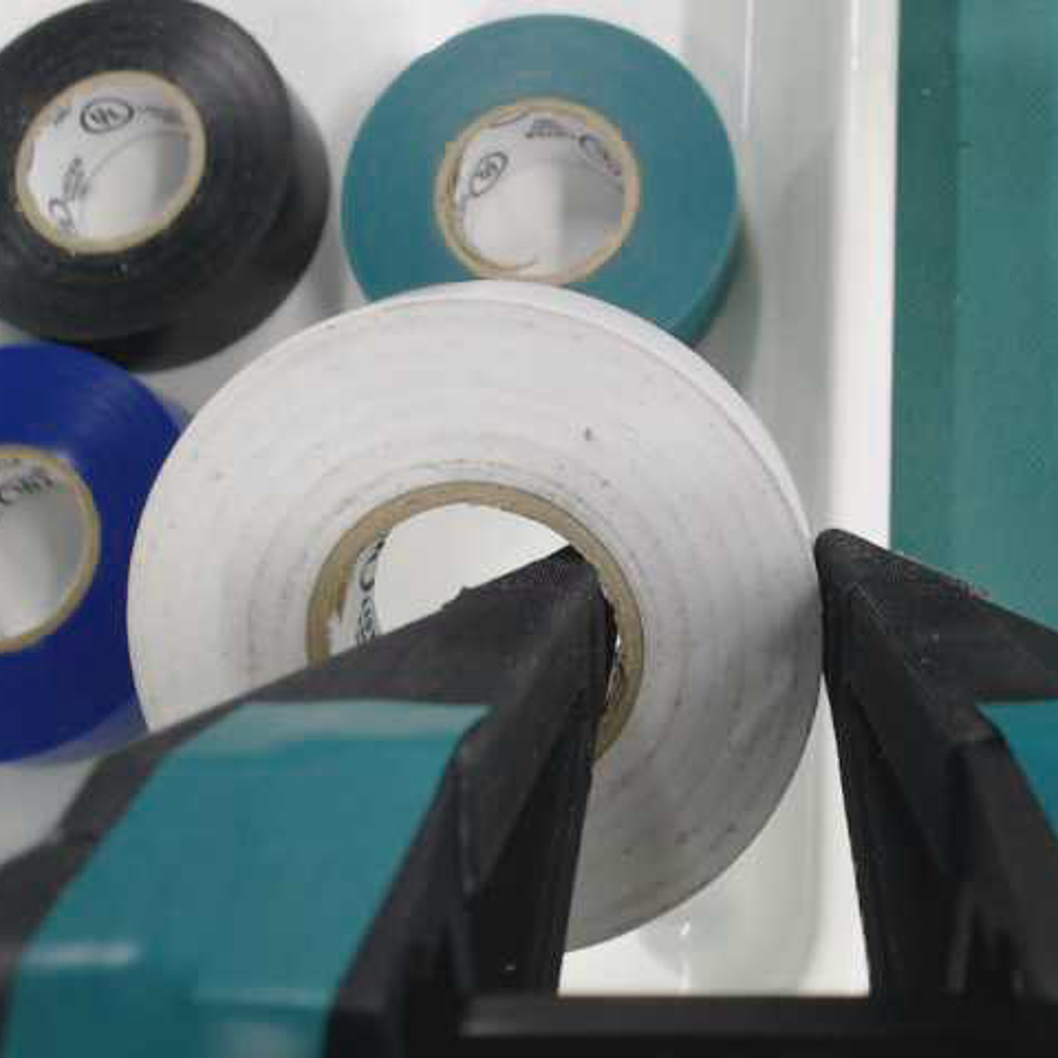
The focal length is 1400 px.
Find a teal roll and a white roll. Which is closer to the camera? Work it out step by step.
Teal roll: at (616, 100), depth ≈ 25.5 cm
White roll: at (527, 397), depth ≈ 13.5 cm
Depths: 13.5 < 25.5
Answer: white roll
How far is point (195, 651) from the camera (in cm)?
14.0
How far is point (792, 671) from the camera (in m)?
0.144
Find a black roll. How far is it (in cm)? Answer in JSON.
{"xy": [175, 296], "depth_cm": 25.6}
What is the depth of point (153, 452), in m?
0.251
